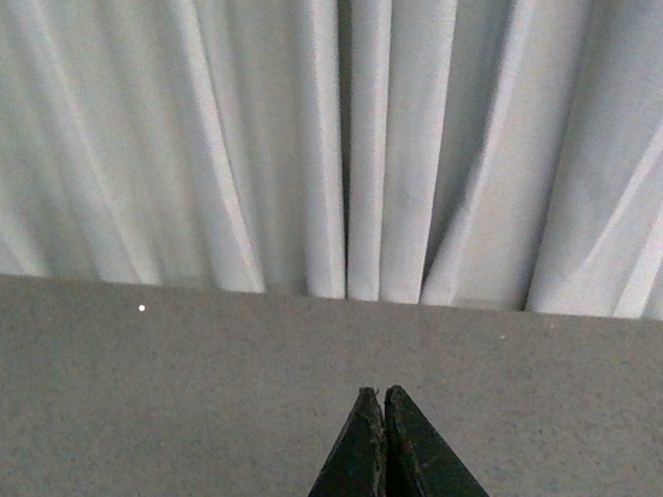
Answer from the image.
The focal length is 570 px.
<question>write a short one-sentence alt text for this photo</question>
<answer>a dark gripper points across a mostly empty surface toward pale curtains.</answer>
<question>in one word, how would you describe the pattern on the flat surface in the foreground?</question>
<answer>speckled</answer>
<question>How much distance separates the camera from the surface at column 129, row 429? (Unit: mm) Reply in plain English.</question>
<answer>Maybe 436 mm.</answer>
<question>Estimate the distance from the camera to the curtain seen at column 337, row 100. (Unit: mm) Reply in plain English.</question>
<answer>Somewhere near 462 mm.</answer>
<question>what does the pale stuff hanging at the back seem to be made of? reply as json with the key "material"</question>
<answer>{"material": "fabric"}</answer>
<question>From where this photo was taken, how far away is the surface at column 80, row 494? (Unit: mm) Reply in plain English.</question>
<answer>That's 384 mm.</answer>
